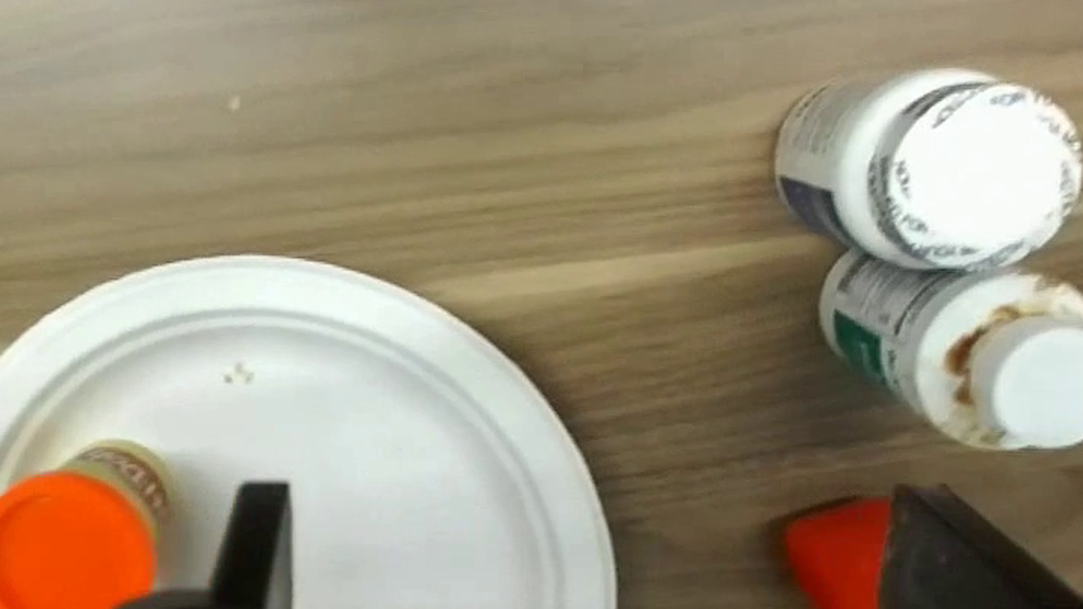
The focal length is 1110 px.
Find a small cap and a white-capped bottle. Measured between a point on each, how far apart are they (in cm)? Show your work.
Small cap: at (1045, 364), depth ≈ 23.3 cm
White-capped bottle: at (985, 345), depth ≈ 24.4 cm
Difference across the image ≈ 0.8 cm
Depth difference = 24.4 − 23.3 = 1.1 cm
Distance = √(difference across the image² + depth difference²) = √(0.8² + 1.1²) = 1.4 cm
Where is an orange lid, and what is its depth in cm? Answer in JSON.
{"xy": [65, 549], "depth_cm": 30.9}
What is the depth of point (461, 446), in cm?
34.2
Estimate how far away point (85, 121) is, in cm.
33.3
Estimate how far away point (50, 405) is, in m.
0.339
